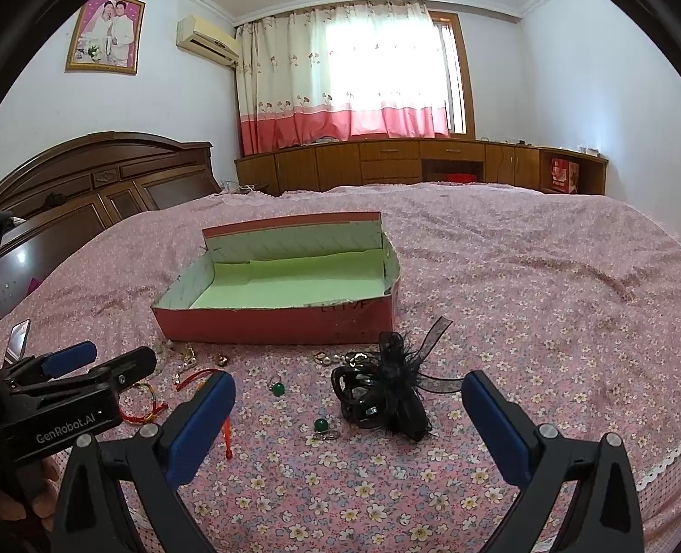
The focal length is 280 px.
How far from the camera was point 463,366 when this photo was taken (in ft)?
0.658

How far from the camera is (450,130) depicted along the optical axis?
231.9 centimetres

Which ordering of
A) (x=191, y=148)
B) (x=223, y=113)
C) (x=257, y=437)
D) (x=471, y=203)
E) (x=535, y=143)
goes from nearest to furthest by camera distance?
1. (x=257, y=437)
2. (x=471, y=203)
3. (x=191, y=148)
4. (x=223, y=113)
5. (x=535, y=143)

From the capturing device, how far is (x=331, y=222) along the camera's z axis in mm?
367

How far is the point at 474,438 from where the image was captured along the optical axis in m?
0.141

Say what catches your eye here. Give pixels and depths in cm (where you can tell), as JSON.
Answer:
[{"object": "dark wooden headboard", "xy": [100, 181]}, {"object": "empty red cardboard box", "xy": [275, 326], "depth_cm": 25.2}, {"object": "pink floral cover", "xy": [548, 297], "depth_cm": 25.6}]

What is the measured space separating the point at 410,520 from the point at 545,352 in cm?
18.4

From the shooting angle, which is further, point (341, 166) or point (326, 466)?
point (341, 166)

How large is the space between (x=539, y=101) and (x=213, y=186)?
318.1 centimetres

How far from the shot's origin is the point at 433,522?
0.318 feet

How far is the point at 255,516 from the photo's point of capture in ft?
0.369

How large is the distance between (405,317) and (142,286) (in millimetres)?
462

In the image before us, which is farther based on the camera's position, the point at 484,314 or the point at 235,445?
the point at 484,314

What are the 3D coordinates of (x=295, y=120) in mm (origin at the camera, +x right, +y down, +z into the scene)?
(-416, -1450, 2237)

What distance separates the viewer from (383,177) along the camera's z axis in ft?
7.303

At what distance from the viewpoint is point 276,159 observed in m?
2.252

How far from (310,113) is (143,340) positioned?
2529 millimetres

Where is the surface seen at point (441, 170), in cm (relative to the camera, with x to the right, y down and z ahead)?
(88.7, -95.3, 221.4)
